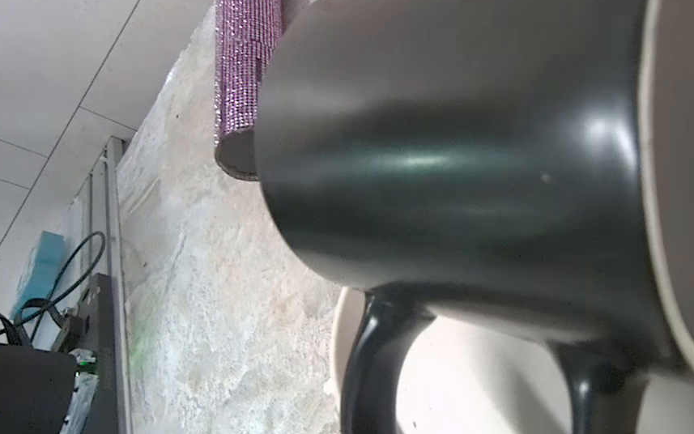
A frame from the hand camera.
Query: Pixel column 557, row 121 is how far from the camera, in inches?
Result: 2.5 inches or so.
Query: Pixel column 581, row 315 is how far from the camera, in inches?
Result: 2.8 inches or so.
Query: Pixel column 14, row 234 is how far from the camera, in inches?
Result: 26.1 inches or so.
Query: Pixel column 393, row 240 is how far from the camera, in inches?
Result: 3.6 inches or so.
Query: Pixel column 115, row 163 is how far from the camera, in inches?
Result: 23.5 inches or so.
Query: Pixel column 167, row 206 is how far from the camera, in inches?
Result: 16.8 inches or so.
